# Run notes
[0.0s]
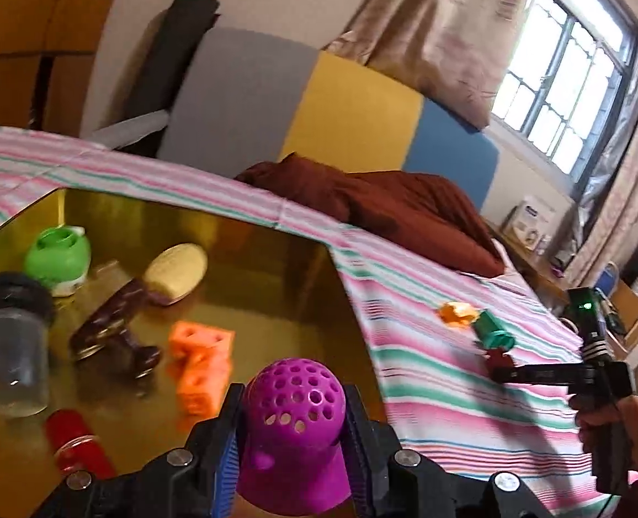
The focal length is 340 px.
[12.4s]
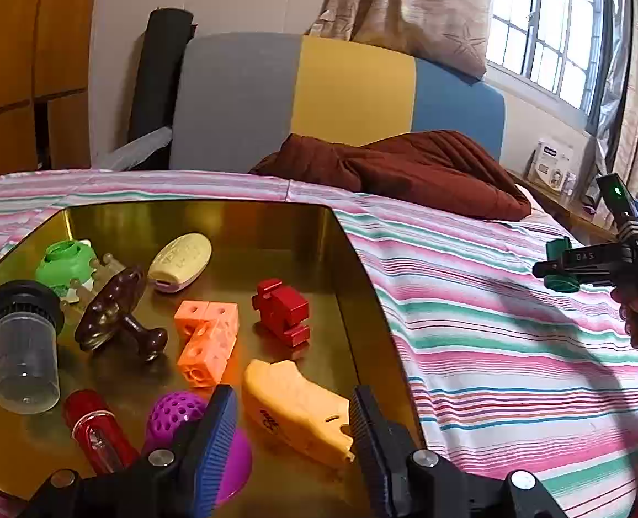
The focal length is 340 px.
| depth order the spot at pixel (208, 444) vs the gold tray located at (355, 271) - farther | The gold tray located at (355, 271). |
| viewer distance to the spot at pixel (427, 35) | 942 millimetres. |
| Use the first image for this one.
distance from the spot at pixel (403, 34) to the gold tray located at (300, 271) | 1101 millimetres. |
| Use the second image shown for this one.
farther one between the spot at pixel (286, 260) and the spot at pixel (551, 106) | The spot at pixel (551, 106). |
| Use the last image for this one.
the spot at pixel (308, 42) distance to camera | 950 millimetres. |
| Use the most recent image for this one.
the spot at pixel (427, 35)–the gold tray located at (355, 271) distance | 1117 millimetres. |
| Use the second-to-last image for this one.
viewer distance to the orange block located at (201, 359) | 197 millimetres. |
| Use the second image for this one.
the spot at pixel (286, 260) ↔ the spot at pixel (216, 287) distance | 77 millimetres. |
